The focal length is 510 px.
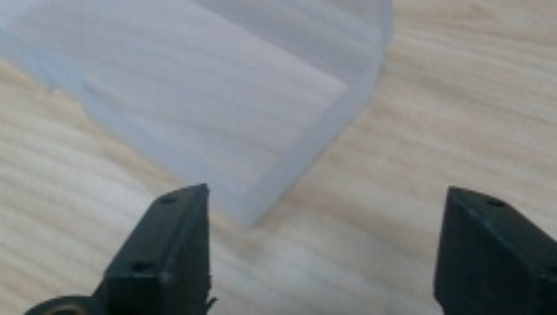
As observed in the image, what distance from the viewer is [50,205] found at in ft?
0.516

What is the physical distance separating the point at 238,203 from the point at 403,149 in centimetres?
5.7

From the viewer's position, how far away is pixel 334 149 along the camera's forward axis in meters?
0.169

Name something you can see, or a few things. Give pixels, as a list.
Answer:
- clear box (165, 52)

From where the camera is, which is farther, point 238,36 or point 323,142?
point 238,36

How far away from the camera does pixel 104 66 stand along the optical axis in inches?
7.55

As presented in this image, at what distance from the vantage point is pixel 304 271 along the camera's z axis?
0.144 metres

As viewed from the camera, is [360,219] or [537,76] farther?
[537,76]

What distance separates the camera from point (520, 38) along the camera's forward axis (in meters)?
0.198

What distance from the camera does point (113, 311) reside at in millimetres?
70

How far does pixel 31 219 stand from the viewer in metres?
0.154

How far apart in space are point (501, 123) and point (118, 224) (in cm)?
13.0

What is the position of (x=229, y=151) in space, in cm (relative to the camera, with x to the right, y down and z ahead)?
(-1.6, -0.2, 16.9)

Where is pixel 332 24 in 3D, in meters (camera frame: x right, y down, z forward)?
(0.021, -0.051, 0.203)

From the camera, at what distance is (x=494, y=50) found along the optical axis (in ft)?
0.640

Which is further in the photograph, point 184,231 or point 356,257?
point 356,257

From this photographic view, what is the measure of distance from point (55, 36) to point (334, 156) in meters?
0.119
